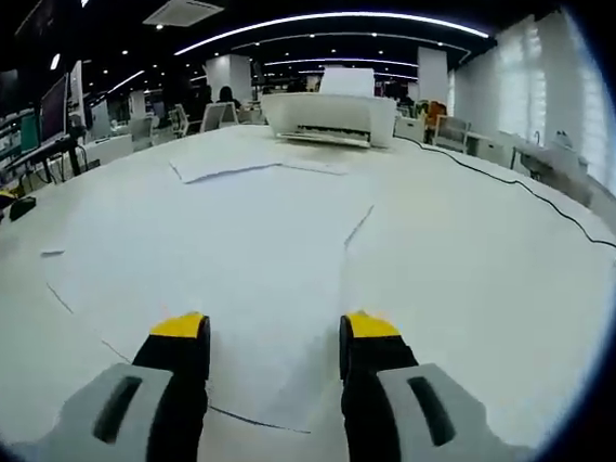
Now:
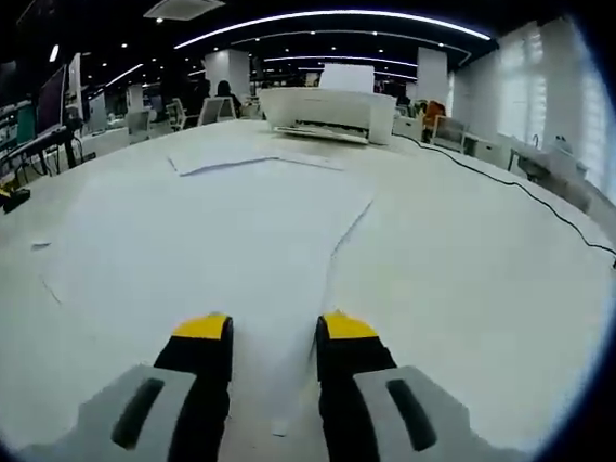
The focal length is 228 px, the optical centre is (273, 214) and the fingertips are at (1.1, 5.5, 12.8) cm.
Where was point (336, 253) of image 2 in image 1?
[345, 256]
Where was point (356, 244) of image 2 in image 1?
[361, 247]
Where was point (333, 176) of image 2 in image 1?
[336, 180]
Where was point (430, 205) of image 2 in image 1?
[432, 207]
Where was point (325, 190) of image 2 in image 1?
[328, 195]
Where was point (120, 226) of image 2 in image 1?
[129, 234]
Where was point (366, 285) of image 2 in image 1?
[373, 286]
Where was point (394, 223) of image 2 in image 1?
[397, 226]
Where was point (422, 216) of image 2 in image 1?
[424, 218]
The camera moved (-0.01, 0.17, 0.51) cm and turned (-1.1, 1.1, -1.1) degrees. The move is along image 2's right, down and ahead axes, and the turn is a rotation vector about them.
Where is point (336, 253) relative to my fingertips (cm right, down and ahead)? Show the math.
In image 1: (345, 256)
Lens distortion: small
Without the rotation = (345, 256) rotated by (1.1, -1.1, 1.1) degrees = (339, 253)
Disparity in x = 339 - 336 = 3 px, too small to triangulate
Depth ≈ 17.7 cm
Right of the camera = (x - centre x) * depth / focal length = (336 - 273) * 17.7 / 228 = 4.9 cm
Down from the camera = (y - centre y) * depth / focal length = (253 - 214) * 17.7 / 228 = 3.0 cm
Offset = (right, down, depth) - fingertips = (4.9, 3.0, 17.7) - (1.1, 5.5, 12.8) = (3.8, -2.5, 4.9) cm
If I closed now, would that point be between the fingertips? no
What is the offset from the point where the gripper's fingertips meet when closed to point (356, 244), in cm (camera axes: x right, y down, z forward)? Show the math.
In image 1: (361, 247)
Lens distortion: small
Without the rotation = (361, 247) rotated by (1.1, -1.1, 1.1) degrees = (355, 244)
Disparity in x = 355 - 356 = -1 px, too small to triangulate
Depth ≈ 18.5 cm
Right of the camera ≈ 7.1 cm
Down from the camera ≈ 2.5 cm
Offset = (right, down, depth) - fingertips = (7.1, 2.5, 18.5) - (1.1, 5.5, 12.8) = (6.0, -3.0, 5.7) cm
If I closed now, would that point be between the fingertips? no
